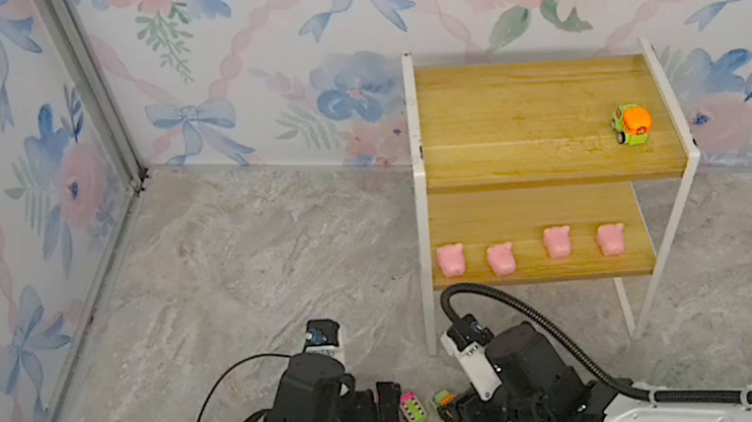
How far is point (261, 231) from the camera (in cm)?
115.1
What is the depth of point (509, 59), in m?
1.08
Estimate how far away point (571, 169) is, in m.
0.77
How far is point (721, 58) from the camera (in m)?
1.09
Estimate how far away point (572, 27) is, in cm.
105.7
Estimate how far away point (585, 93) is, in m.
0.84
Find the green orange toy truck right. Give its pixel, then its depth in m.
(632, 122), 0.767 m
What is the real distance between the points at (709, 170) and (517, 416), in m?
0.66
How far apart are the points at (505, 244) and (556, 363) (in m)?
0.20
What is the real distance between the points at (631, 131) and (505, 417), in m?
0.33
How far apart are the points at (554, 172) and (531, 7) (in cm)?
37.2
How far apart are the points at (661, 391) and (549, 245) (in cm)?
30.3
